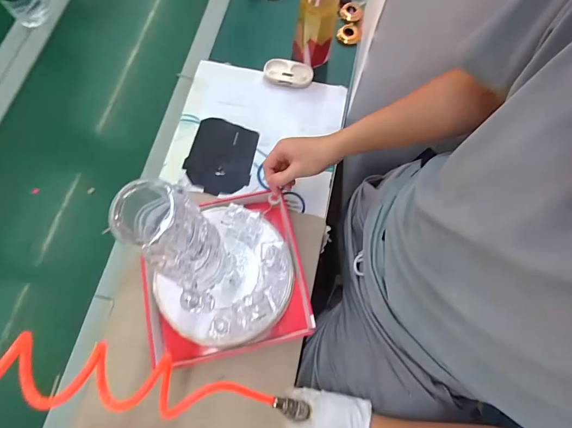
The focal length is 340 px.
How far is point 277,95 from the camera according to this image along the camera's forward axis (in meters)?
0.673

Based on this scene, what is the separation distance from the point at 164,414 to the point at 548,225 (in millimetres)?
414

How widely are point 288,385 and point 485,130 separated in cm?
47.2

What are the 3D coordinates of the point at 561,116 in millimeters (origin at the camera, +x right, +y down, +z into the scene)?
(184, -65, 229)

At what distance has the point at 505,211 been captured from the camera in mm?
258

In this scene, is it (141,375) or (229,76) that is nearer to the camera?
(141,375)

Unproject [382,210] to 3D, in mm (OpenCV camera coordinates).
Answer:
(146, -5, 517)

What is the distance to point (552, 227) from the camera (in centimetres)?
22.4

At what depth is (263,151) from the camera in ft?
2.096

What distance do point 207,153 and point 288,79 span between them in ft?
0.718

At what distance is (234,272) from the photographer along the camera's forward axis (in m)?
0.518

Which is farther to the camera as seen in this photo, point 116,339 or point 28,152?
point 28,152

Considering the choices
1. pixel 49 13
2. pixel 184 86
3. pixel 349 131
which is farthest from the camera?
pixel 49 13

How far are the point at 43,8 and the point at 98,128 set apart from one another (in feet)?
1.078

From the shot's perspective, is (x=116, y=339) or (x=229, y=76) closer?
(x=116, y=339)

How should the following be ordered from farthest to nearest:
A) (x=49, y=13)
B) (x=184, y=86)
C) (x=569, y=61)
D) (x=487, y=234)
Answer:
(x=49, y=13) > (x=184, y=86) > (x=487, y=234) > (x=569, y=61)

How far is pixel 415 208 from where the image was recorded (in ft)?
1.361

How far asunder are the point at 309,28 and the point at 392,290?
18.66 inches

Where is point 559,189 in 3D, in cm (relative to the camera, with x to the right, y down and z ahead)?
(17.4, -1.5, 21.8)

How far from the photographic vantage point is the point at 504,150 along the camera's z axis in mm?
272

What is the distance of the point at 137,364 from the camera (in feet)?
1.782

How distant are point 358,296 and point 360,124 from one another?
10.32 inches

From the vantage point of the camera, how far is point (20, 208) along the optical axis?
30.53 inches
